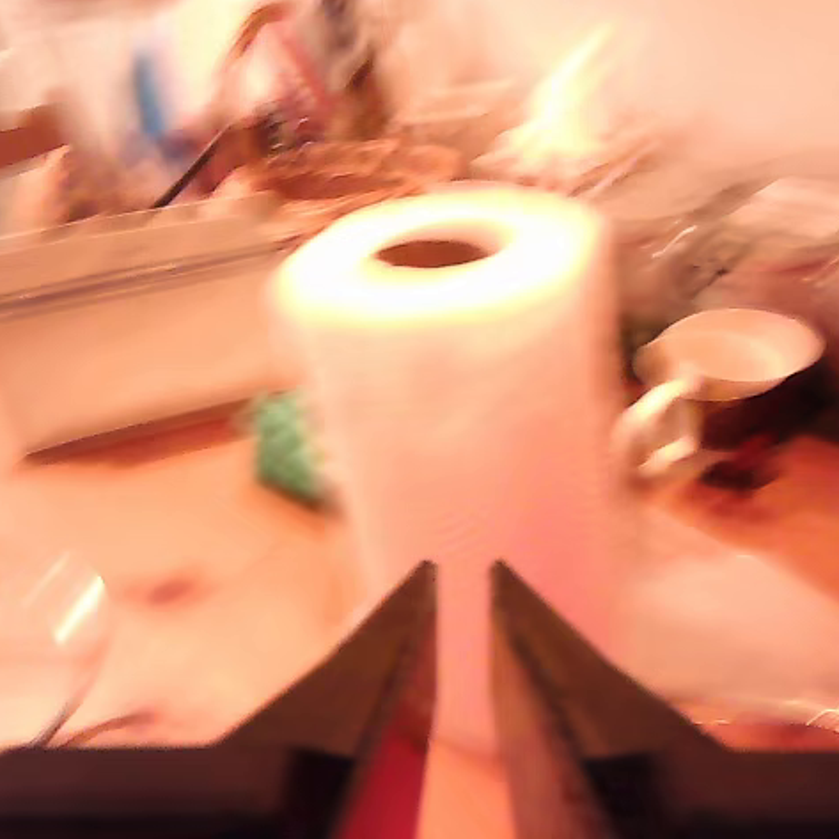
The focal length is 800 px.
<question>Should I tell a person facing the camera to turn to their right from the mug to find the paper towel roll?</question>
<answer>Yes</answer>
<question>Does the left side of the frame lie nearer to the mug than the right side does?</question>
<answer>No</answer>
